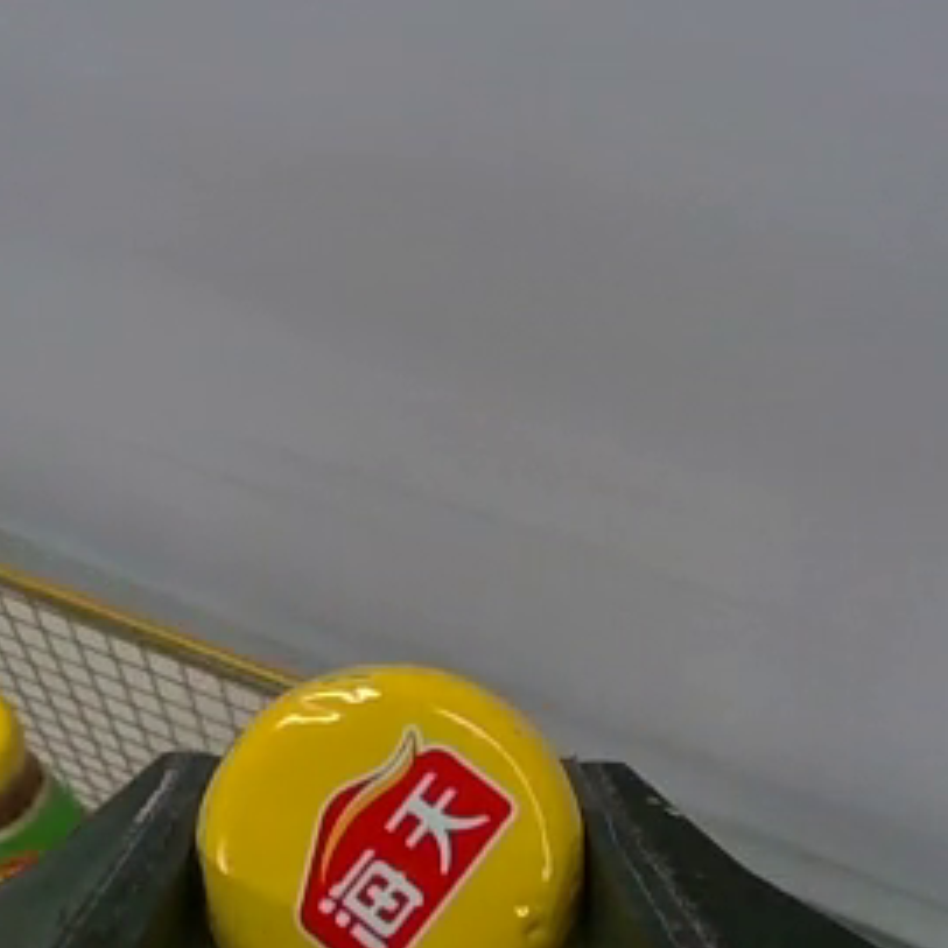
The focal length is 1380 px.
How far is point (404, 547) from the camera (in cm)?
58.2
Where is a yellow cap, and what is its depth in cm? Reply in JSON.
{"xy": [390, 823], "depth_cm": 11.4}
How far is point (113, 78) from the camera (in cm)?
45.9
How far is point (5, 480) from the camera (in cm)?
71.2
